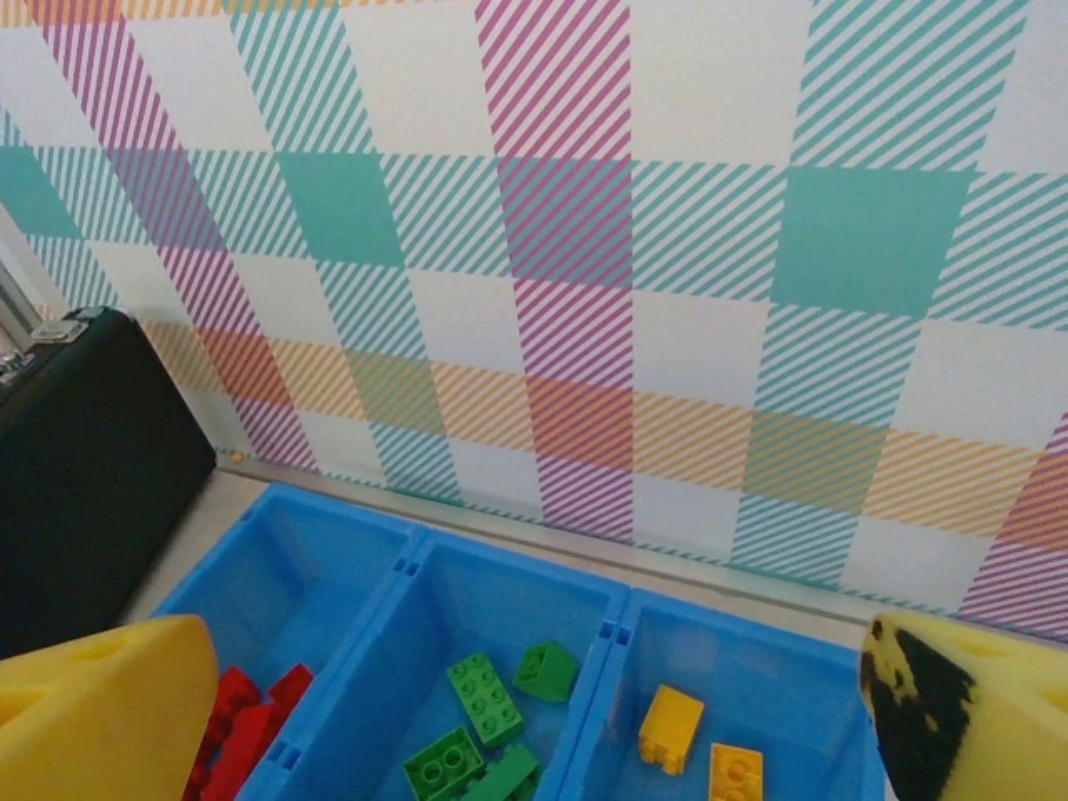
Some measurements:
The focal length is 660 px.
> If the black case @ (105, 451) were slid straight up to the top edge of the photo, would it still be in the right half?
no
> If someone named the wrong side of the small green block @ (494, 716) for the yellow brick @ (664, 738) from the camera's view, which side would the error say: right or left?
left
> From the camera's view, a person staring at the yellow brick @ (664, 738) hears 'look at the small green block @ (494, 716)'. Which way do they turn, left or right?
left
